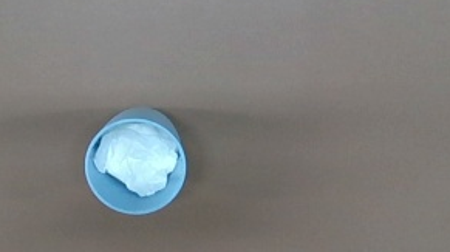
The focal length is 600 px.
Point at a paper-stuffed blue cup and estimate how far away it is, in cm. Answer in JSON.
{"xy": [135, 158], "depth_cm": 50.4}
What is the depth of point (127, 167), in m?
0.507
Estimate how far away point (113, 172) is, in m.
0.509
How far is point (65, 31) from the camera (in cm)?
54.6
